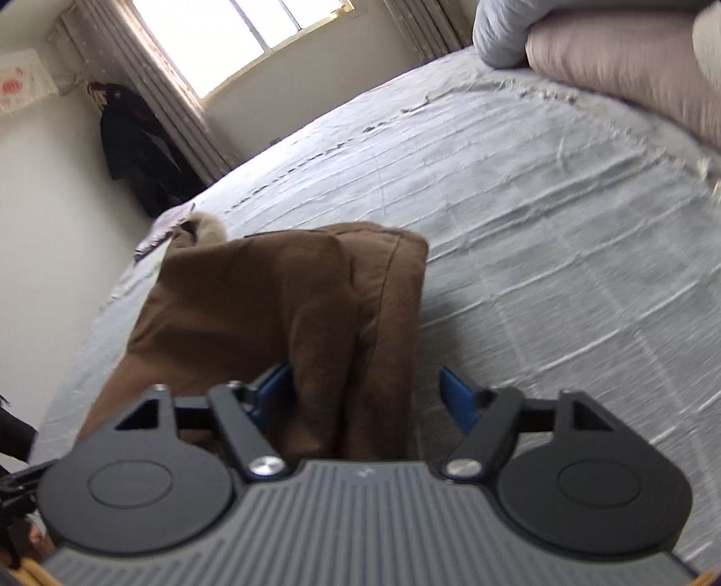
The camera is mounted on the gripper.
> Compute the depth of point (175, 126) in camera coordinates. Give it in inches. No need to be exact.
Roughly 73 in.
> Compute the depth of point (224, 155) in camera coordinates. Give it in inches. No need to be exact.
Roughly 81 in.
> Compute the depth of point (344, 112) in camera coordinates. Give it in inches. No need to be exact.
Roughly 41 in.
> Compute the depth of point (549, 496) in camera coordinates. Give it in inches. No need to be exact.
Roughly 2 in.
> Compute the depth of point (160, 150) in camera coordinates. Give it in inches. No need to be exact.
Roughly 72 in.
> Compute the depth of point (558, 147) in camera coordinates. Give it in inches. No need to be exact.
Roughly 12 in.
